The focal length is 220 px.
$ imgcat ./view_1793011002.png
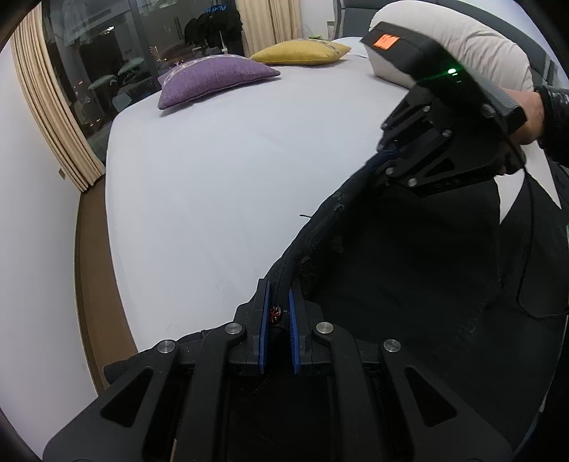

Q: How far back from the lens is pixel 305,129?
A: approx. 38.8 cm
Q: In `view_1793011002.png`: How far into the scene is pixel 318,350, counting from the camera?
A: approx. 7.0 cm
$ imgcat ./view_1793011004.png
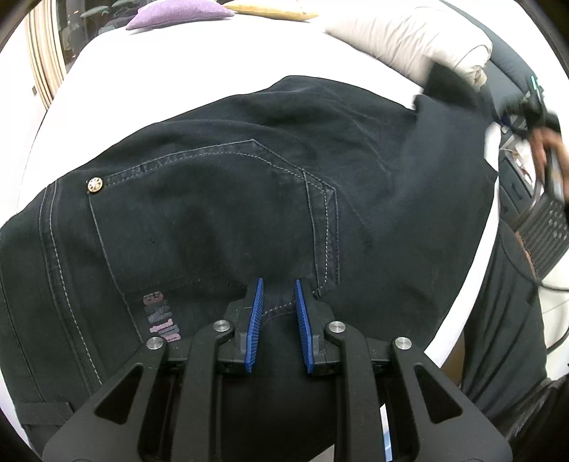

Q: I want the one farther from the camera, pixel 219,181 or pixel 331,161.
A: pixel 331,161
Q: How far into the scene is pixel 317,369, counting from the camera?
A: approx. 6.4 cm
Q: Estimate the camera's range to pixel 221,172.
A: approx. 14.2 cm
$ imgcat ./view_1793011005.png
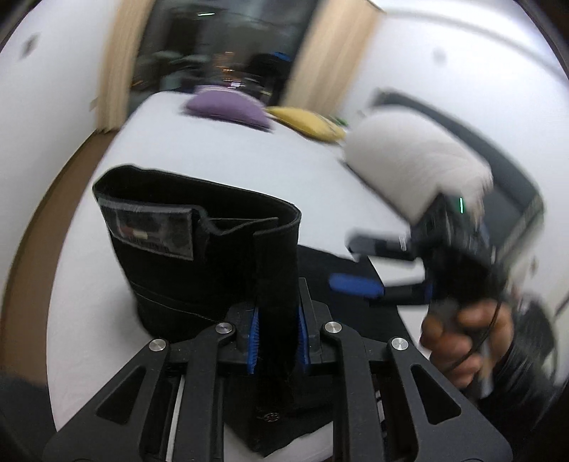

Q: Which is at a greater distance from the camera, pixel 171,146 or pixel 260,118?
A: pixel 260,118
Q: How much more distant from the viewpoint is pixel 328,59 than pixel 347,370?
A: approx. 237.3 cm
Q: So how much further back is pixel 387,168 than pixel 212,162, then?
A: approx. 23.4 cm
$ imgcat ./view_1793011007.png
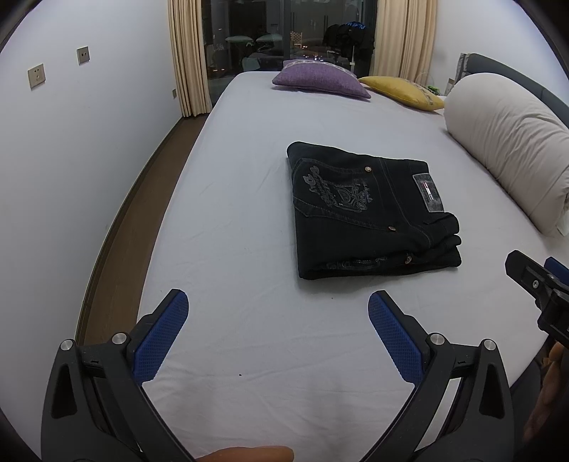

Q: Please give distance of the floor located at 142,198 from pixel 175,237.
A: approx. 142.5 cm
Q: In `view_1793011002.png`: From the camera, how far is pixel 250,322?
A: approx. 8.5 cm
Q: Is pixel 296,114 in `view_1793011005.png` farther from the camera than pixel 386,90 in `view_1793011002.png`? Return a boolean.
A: true
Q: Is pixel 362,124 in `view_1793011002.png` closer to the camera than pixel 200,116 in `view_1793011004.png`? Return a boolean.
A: false
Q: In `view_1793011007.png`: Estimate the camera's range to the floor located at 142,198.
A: approx. 140.9 cm
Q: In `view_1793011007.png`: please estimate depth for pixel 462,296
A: approx. 25.7 cm
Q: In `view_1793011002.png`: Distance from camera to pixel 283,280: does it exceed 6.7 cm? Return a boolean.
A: true
